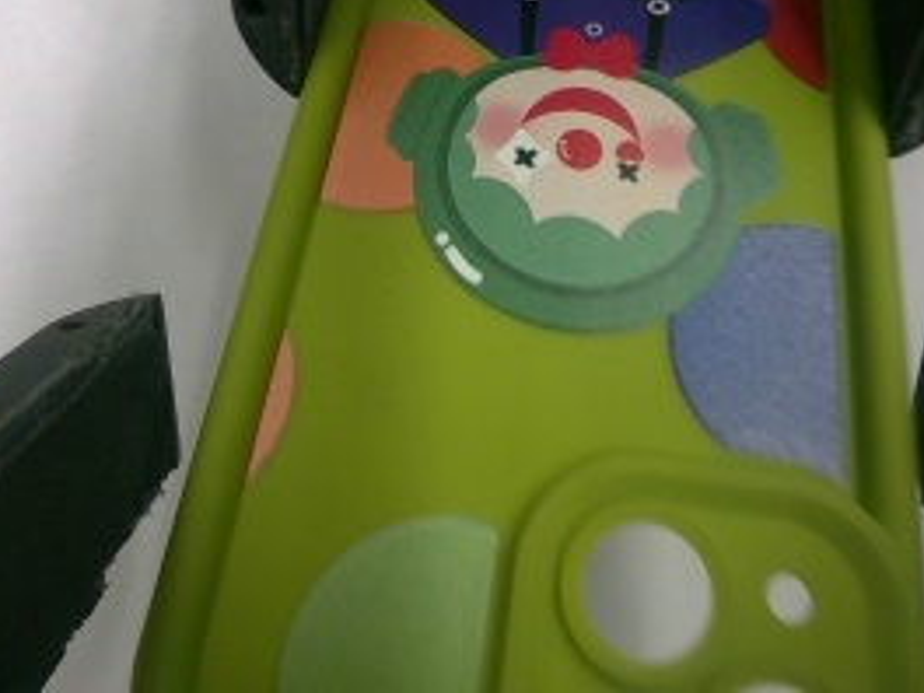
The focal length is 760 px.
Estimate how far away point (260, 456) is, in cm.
8.3
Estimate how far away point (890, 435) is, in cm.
7.7
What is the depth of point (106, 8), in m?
0.200
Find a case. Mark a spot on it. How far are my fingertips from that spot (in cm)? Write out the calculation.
Where the fingertips would meet: pixel (537, 323), depth ≈ 11.4 cm
Case: pixel (554, 379), depth ≈ 8.5 cm
Ahead = object depth - fingertip depth = 8.5 - 11.4 = -2.9 cm
Right of the fingertips ≈ 0.0 cm
Down from the fingertips ≈ 0.4 cm
Straight-line distance = √(ahead² + right² + down²) = √((-2.9)² + 0.0² + 0.4²) = 2.9 cm
